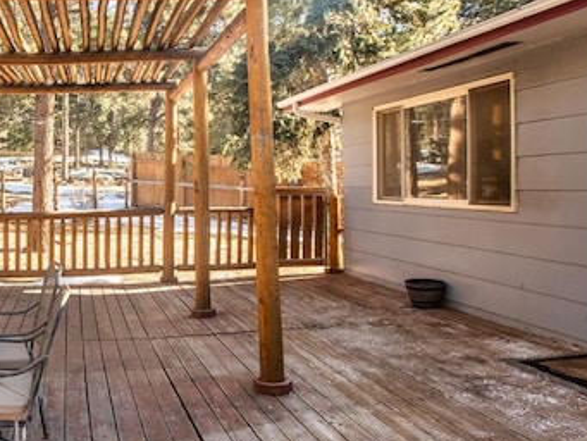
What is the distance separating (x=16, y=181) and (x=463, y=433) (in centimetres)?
2631

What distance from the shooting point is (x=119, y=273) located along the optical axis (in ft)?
26.6

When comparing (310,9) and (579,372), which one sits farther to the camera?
(310,9)

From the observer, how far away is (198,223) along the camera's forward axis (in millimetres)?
6096

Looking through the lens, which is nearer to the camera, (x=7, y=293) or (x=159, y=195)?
(x=7, y=293)

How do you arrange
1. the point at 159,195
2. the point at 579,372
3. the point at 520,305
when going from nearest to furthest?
the point at 579,372 < the point at 520,305 < the point at 159,195

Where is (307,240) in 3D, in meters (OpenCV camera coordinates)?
(0.16, 0.25, 8.84)

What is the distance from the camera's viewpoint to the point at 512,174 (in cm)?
568

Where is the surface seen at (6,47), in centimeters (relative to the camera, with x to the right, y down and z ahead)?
(-236, -142, 560)

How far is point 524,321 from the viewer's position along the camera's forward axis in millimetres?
5570

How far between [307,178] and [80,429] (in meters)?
11.4

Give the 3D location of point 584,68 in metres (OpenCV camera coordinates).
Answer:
(1.92, -1.01, 4.95)

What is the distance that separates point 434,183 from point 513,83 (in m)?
1.35

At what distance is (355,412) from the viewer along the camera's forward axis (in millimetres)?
3534

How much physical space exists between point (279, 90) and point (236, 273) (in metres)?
4.05

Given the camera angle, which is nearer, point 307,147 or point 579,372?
point 579,372

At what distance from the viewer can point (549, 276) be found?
5.29 m

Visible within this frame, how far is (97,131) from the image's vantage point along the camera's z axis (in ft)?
95.9

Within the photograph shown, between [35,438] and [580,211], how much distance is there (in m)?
3.81

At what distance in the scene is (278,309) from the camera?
3.82 meters

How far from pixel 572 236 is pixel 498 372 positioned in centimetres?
129

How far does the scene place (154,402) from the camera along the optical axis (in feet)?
11.8

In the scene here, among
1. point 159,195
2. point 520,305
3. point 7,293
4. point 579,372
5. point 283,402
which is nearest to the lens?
point 283,402
